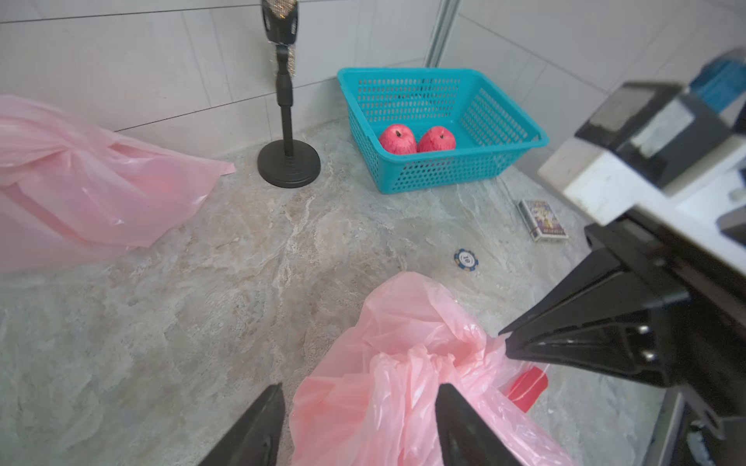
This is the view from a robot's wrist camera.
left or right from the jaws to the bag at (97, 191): left
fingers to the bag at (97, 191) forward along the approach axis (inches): 7
